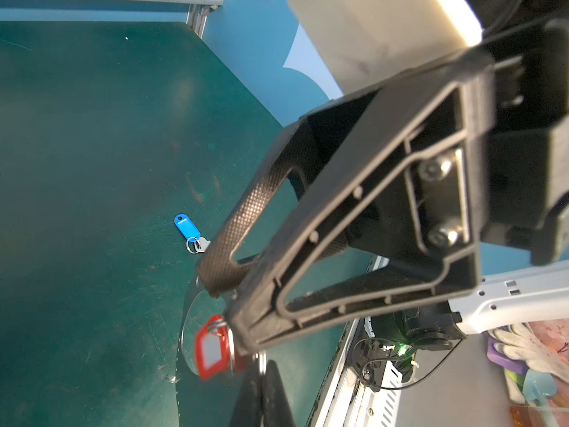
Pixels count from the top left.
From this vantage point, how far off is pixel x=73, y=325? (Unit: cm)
21.8 cm
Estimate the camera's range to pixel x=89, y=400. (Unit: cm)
19.7 cm
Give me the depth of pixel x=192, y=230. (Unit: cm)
34.0 cm
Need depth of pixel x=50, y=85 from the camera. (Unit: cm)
33.8 cm
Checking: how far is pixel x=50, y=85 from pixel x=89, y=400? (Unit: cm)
40.6 cm
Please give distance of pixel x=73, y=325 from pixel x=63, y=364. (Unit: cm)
3.4 cm
